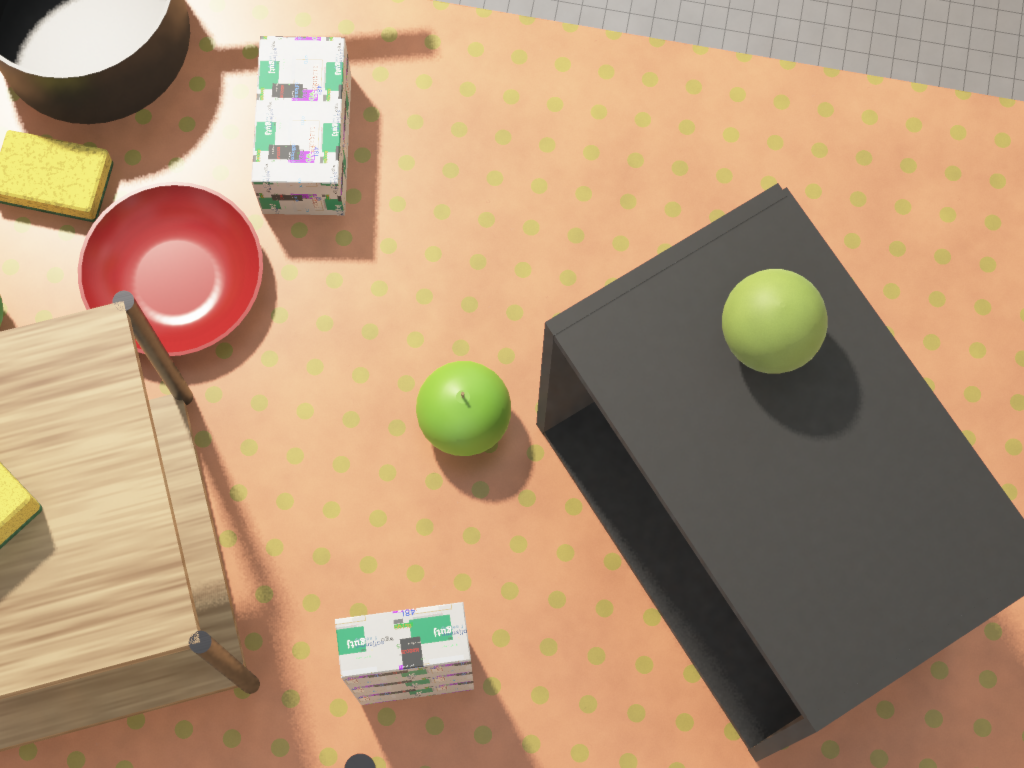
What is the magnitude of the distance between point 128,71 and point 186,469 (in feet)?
1.060

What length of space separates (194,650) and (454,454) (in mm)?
320

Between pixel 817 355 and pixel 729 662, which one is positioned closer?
pixel 817 355

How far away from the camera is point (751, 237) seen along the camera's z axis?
1196mm

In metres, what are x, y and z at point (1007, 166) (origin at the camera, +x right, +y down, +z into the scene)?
(0.414, -0.182, 1.502)

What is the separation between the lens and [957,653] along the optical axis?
4.563ft

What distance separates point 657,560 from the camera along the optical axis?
139.8cm

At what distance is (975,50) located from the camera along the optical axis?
2.485 m

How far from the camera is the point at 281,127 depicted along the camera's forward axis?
4.688 ft

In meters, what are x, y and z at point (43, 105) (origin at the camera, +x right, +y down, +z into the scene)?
(-0.387, -0.230, 1.482)

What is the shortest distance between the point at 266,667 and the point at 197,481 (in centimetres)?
15.5

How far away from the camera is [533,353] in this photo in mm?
1454

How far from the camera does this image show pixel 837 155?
1.503 m

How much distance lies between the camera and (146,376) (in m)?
1.446

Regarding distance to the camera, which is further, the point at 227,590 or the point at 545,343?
the point at 227,590

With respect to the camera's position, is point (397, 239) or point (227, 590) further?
point (397, 239)

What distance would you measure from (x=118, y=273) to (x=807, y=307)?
61.3cm
